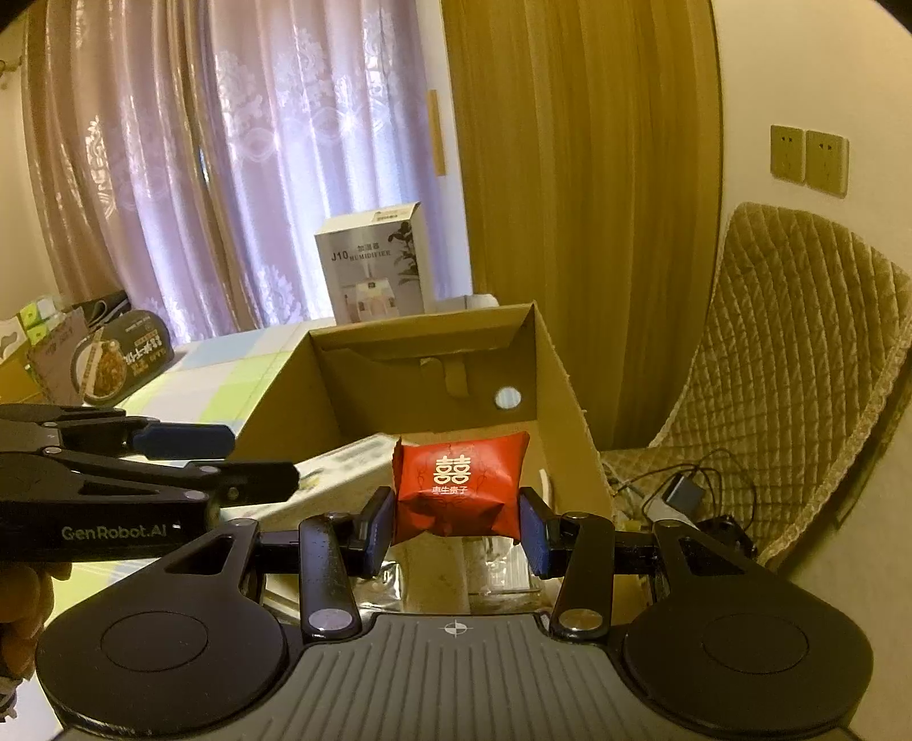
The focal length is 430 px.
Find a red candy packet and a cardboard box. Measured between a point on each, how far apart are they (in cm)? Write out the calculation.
Red candy packet: at (451, 487), depth ~ 13.9 cm
Cardboard box: at (375, 256), depth ~ 52.3 cm
Difference in the image plane ~ 23.3 cm
Depth difference = 52.3 - 13.9 = 38.4 cm
Total distance = sqrt(difference in the image plane**2 + depth difference**2) = sqrt(23.3**2 + 38.4**2) = 44.9 cm
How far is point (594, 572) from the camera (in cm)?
7.1
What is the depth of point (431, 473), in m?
0.145
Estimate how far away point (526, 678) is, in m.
0.046
